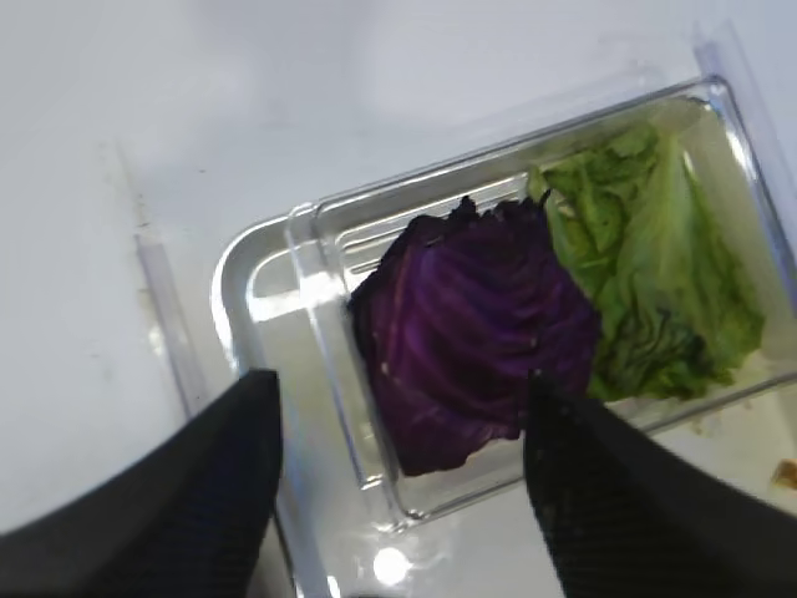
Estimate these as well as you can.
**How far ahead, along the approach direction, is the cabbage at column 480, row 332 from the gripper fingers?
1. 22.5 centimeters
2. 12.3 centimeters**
2. 12.3 centimeters

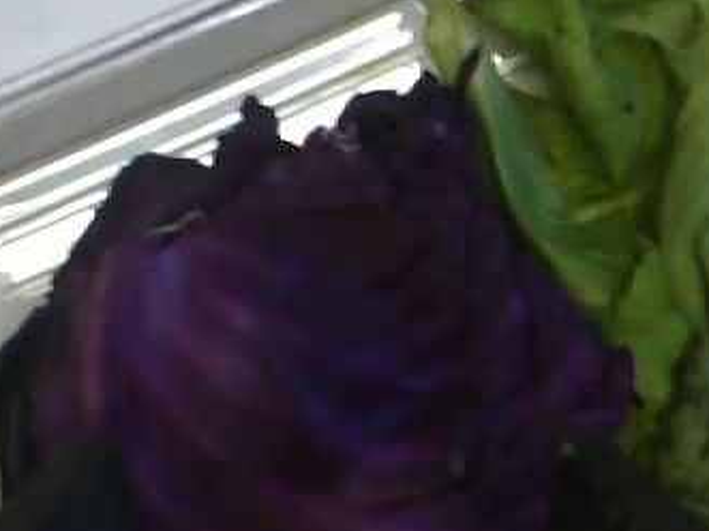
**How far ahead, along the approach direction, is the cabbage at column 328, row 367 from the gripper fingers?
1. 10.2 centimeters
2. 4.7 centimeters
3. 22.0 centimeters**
2. 4.7 centimeters

